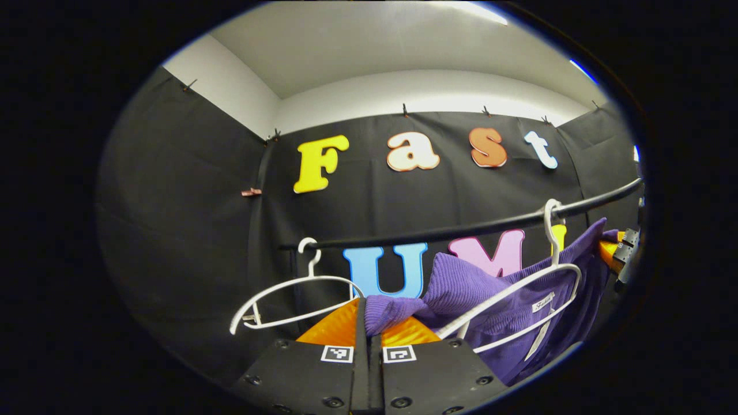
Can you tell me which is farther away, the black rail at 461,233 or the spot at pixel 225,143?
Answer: The spot at pixel 225,143.
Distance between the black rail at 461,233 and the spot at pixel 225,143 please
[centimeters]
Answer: ~114.3 centimeters.
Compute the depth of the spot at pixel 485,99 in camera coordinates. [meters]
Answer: ~0.904 meters.
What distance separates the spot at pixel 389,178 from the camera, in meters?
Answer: ~0.763 meters.
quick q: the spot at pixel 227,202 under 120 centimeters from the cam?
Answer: Yes.
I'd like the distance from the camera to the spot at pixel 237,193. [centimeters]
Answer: ~81.3 centimeters.
